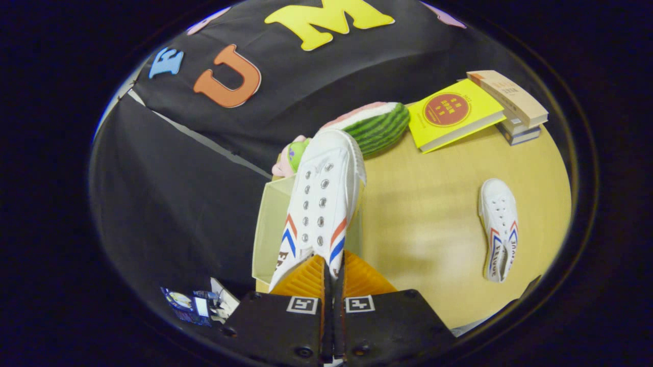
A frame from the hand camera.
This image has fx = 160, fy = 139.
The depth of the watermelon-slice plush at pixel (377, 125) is 35.6 centimetres.
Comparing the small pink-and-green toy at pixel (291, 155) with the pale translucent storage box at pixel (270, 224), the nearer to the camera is the pale translucent storage box.
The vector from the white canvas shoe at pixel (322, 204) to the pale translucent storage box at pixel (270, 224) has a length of 29.4 centimetres.
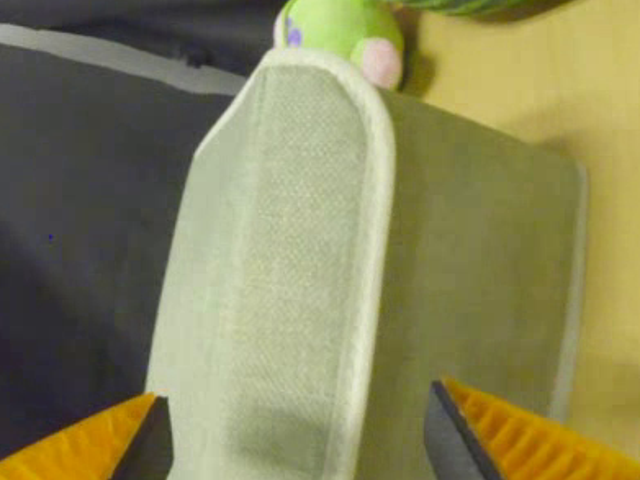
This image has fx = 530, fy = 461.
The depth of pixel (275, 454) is 14.1 centimetres.
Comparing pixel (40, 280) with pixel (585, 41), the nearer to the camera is pixel (585, 41).
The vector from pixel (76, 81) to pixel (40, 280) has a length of 45.6 centimetres.
